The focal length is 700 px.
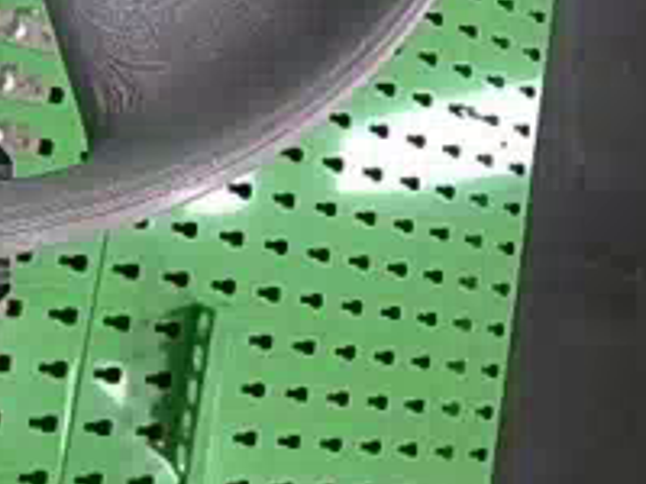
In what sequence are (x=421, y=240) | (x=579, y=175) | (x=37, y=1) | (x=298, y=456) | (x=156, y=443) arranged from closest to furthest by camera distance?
(x=37, y=1)
(x=156, y=443)
(x=298, y=456)
(x=421, y=240)
(x=579, y=175)

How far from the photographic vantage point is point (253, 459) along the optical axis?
0.72 m

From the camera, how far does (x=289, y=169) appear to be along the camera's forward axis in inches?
28.97

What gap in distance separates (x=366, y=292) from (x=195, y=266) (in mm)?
196

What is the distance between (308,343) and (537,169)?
0.43 meters

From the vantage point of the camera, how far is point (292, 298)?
736 mm

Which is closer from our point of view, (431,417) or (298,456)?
(298,456)

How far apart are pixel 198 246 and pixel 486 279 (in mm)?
357

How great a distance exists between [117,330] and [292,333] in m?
0.18

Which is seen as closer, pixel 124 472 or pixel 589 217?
pixel 124 472

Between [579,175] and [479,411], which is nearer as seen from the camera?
[479,411]

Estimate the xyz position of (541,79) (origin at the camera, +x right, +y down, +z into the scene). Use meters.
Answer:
(0.274, -0.207, 0.887)

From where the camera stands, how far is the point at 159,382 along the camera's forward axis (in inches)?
26.90

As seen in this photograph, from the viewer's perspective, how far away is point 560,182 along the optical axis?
0.98 metres

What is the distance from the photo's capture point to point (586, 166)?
1.00 meters

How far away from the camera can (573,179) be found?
996 mm

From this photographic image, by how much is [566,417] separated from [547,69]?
0.49 meters

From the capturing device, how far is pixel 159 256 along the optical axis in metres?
0.68

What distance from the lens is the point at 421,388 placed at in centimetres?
80.6

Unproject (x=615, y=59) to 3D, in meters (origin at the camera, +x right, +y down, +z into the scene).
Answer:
(0.424, -0.266, 1.025)

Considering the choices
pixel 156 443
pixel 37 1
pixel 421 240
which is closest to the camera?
pixel 37 1

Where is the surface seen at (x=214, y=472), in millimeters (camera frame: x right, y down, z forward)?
(-109, 231, 699)

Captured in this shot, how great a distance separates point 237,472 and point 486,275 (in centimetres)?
36.8
